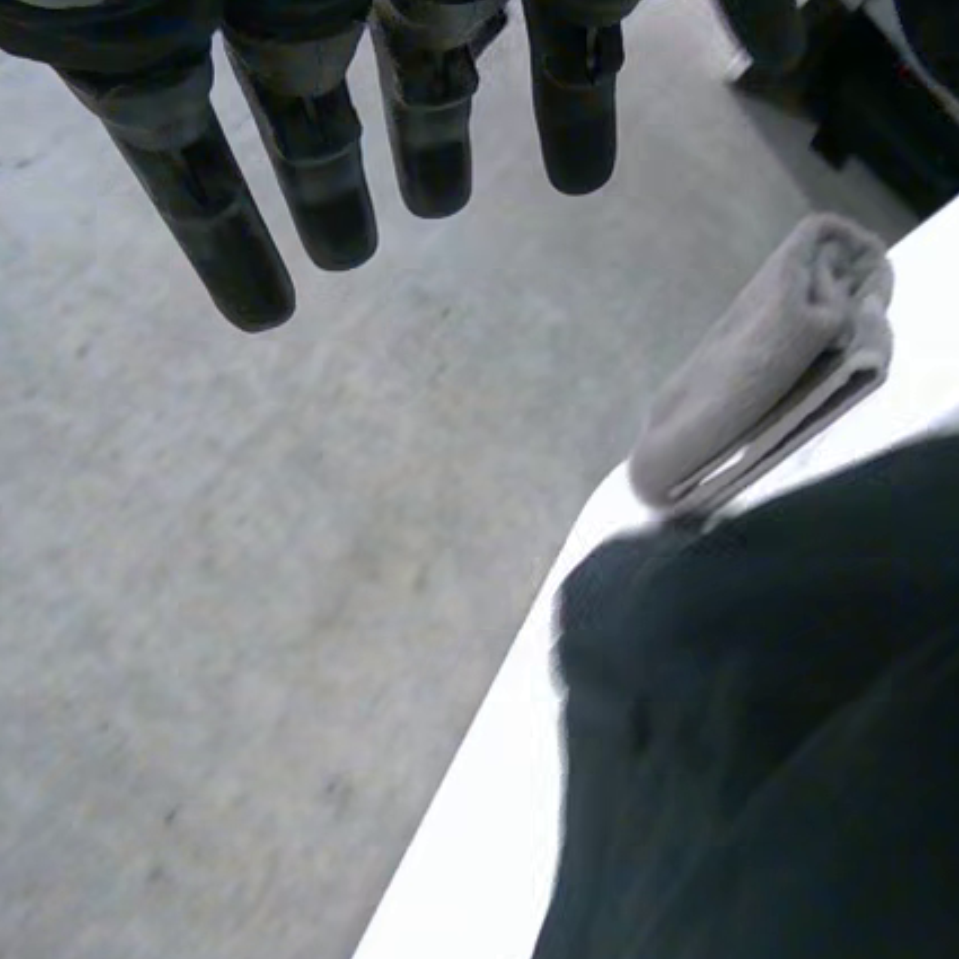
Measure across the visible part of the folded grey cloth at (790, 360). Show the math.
Actual span: about 23.9 cm
Edges: (663, 513), (883, 250)
Span in the image = sqrt((883 - 663)^2 + (513 - 250)^2) = 343 px
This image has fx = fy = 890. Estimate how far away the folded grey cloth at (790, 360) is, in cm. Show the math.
Distance from the camera = focal length * actual span / span in the image = 890 * 23.9 / 343 = 62.0 cm
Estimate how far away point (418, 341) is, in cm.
93.0
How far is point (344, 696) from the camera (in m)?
0.73
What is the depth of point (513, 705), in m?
0.72
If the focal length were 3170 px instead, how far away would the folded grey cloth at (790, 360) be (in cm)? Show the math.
Distance from the camera = focal length * actual span / span in the image = 3170 * 23.9 / 343 = 220.9 cm
